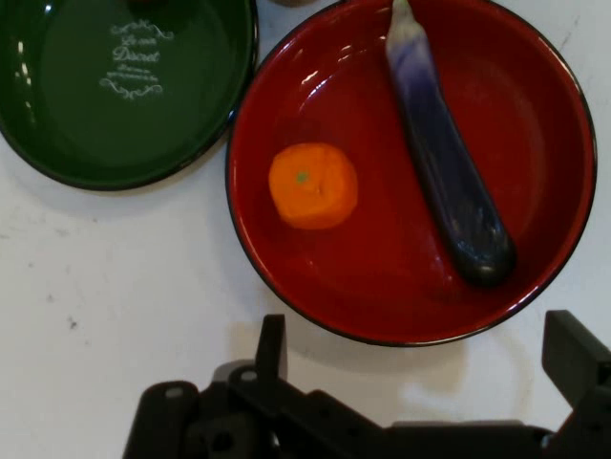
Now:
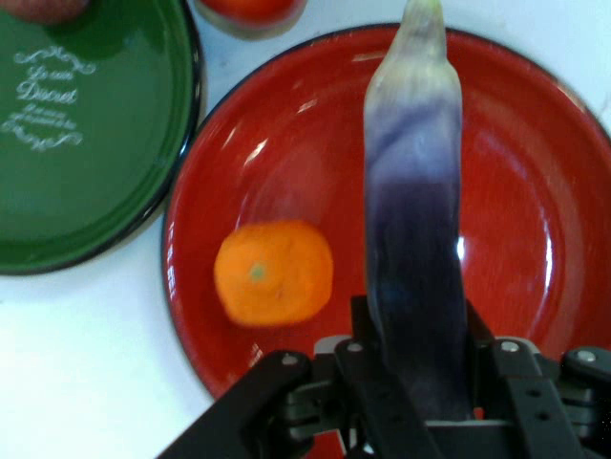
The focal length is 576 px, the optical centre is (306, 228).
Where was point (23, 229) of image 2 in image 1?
[116, 159]
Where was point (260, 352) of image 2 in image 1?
[304, 251]
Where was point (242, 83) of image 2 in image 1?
[290, 36]
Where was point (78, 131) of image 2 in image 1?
[160, 83]
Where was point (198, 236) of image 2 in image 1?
[253, 158]
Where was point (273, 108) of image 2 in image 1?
[312, 58]
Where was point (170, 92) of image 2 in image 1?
[232, 50]
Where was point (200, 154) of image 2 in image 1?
[257, 91]
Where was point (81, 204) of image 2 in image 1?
[162, 139]
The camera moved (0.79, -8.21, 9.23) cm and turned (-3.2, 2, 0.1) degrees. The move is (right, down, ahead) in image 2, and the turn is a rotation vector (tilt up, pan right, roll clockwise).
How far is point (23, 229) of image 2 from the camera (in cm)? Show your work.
Same point in image 1: (116, 159)
Lens distortion: small
With the camera's turn undone = (116, 159) rotated by (3.2, -2, -0.1) degrees = (92, 125)
Parallax in y = 125 - 229 = -104 px
Pixels from centre = 125 - 228 = -103 px
Depth = (focal length * move down - pixels from centre * move ahead) / parallax = (576 * (-8.21) - (-103) * 9.23) / (-104) = (-4728.96 - (-950.69)) / (-104) = -3778.27 / (-104) = 36.3 cm
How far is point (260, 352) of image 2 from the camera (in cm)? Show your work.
Same point in image 1: (304, 251)
Lens distortion: small
With the camera's turn undone = (304, 251) rotated by (3.2, -2, -0.1) degrees = (284, 219)
Parallax in y = 219 - 352 = -133 px
Pixels from centre = 219 - 228 = -9 px
Depth = (focal length * move down - pixels from centre * move ahead) / parallax = (576 * (-8.21) - (-9) * 9.23) / (-133) = (-4728.96 - (-83.07)) / (-133) = -4645.89 / (-133) = 34.9 cm
